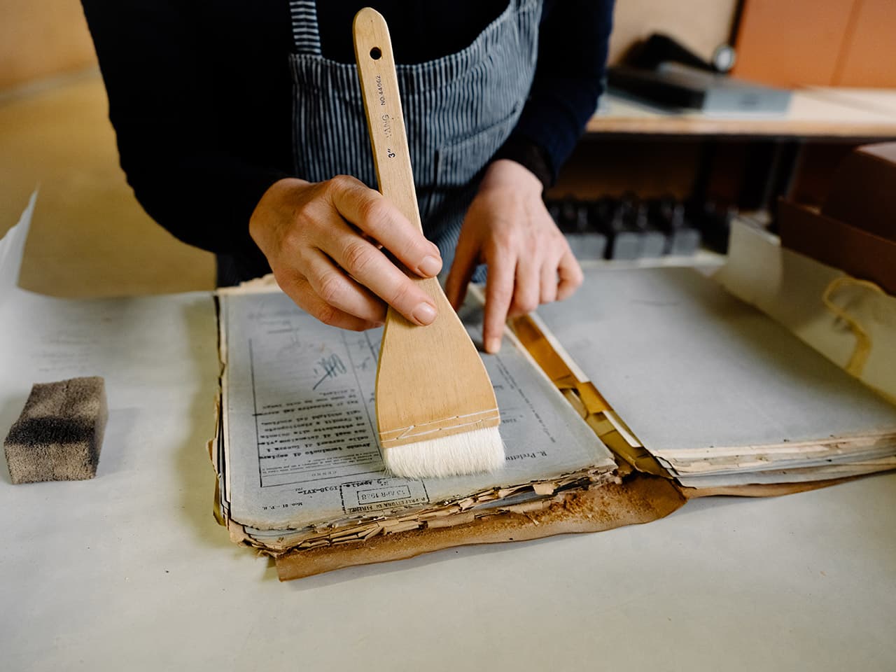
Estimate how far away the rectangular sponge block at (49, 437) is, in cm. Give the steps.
Edge pixels: (54, 381), (54, 482)
True size ≈ 7.9 cm
Size in pixels = 482 - 381 = 101 px
Focal length ≈ 610 px
Depth = focal length · true size / size in pixels = 610 · 7.9 / 101 = 47.7 cm
